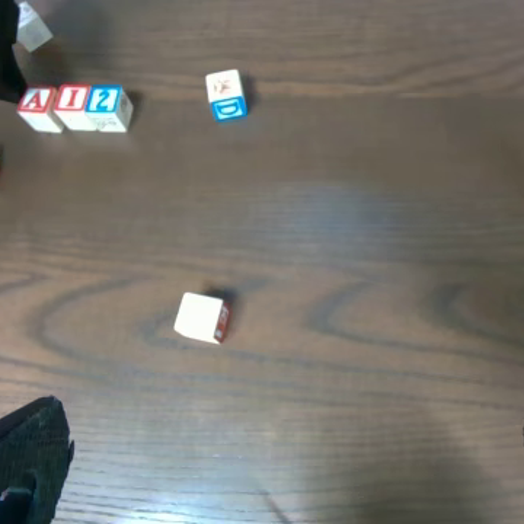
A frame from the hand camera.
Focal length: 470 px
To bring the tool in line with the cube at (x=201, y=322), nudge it left.
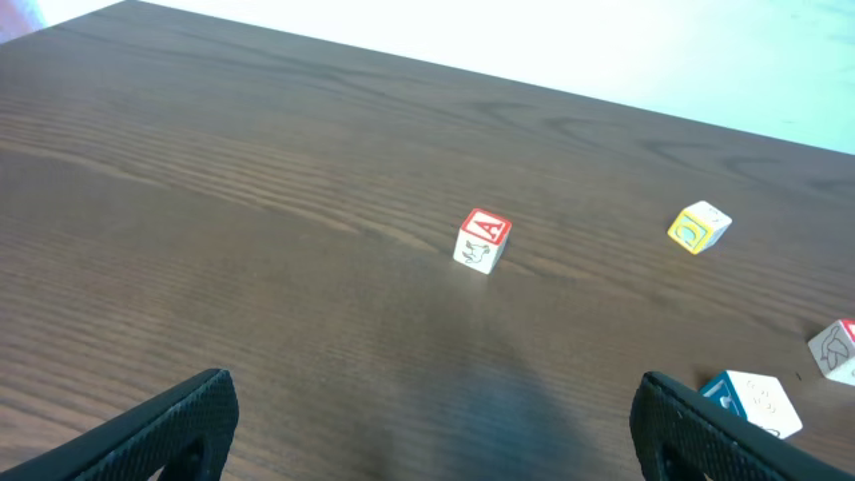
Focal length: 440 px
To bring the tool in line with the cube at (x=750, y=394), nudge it right.
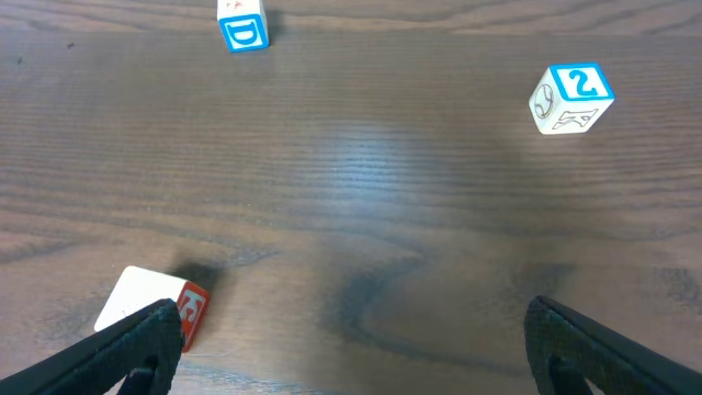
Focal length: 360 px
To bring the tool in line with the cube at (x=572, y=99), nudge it right.
